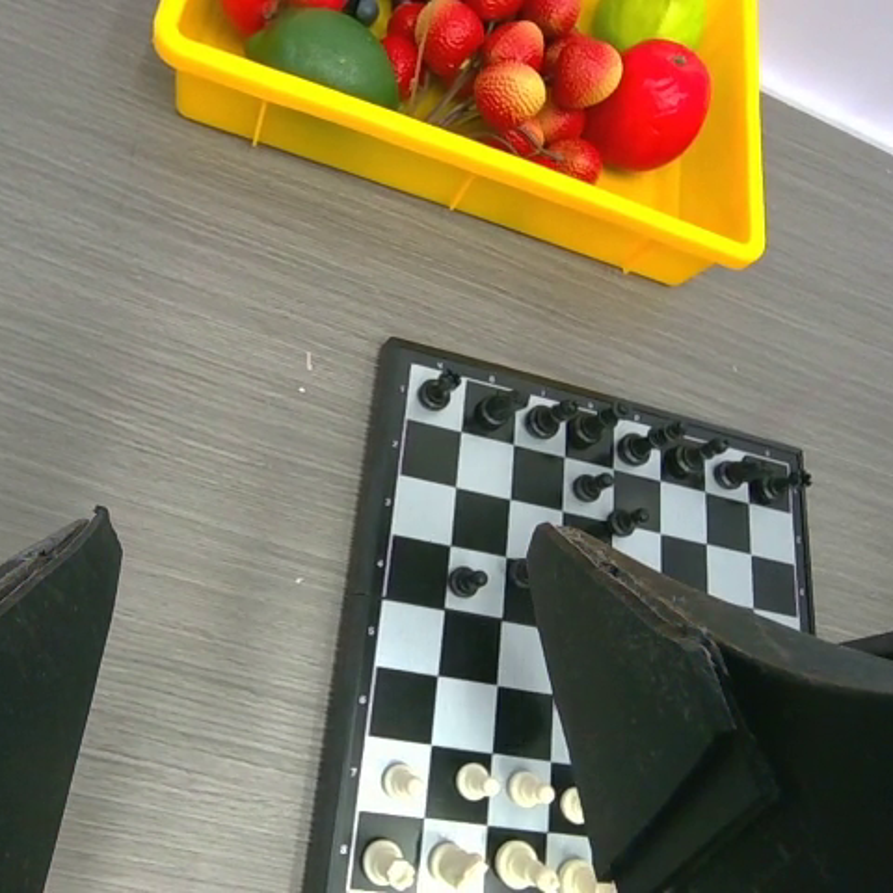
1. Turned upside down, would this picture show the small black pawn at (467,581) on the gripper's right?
No.
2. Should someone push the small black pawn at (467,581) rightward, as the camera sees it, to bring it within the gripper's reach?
No.
